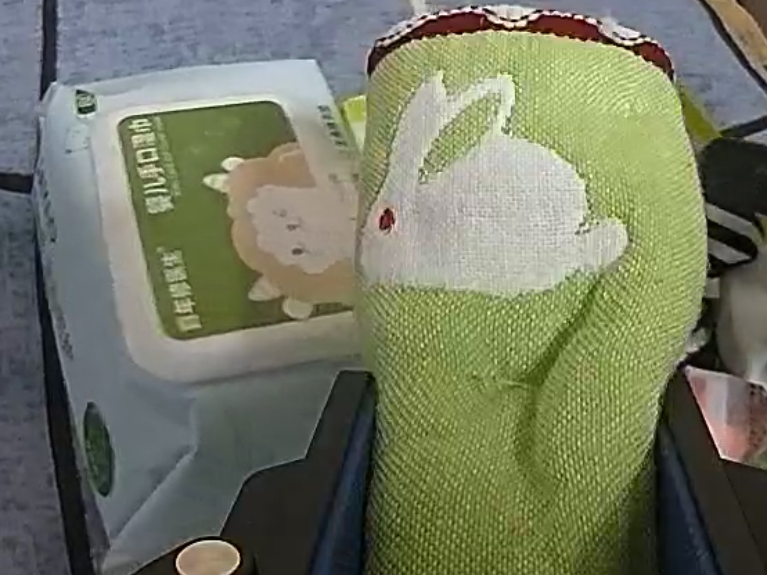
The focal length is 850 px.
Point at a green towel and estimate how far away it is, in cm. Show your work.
Pixel: (535, 229)
Opposite edges: (370, 366), (669, 374)
Size in pixels = √((669 − 370)² + (374 − 366)²) = 299 px
Physical size ≈ 4.0 cm
Depth = focal length × physical size ÷ size in pixels = 850 × 4.0 ÷ 299 = 11.4 cm
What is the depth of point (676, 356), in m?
0.114
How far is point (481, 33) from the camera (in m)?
0.137
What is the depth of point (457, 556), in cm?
9.7
